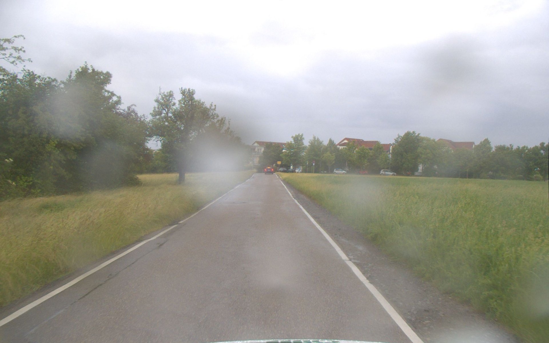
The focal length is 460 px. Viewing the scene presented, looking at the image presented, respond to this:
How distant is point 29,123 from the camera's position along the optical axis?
23166 mm

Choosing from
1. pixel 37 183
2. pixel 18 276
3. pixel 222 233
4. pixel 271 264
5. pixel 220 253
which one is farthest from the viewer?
pixel 37 183

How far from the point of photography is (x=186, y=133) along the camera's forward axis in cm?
4157

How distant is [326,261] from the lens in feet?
26.8

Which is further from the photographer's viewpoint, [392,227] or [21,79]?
[21,79]

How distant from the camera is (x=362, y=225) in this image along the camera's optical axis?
41.2ft

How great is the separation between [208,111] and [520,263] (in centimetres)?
3416

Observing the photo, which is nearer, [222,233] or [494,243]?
[494,243]

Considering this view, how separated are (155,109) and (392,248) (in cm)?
3597

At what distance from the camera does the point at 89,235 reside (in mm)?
8572

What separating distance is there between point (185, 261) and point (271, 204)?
13.2 meters

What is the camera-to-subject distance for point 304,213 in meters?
16.6

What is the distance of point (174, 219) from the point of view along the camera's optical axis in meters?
15.9

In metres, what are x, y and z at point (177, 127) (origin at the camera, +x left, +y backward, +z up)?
(8.42, -38.39, 3.30)

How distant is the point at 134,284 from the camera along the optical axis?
630cm

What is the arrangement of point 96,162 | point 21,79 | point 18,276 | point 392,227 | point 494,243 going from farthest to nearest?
point 96,162
point 21,79
point 392,227
point 494,243
point 18,276

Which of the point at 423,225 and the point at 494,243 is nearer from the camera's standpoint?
the point at 494,243

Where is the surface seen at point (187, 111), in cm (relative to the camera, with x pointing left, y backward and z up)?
(786, -3954, 464)

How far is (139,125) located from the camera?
35.7 meters

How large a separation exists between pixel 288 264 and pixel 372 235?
3651 mm

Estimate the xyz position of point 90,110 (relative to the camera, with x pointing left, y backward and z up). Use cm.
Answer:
(1097, -2693, 326)

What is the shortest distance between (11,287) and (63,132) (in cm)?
2022

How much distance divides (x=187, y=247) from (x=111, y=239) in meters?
1.68
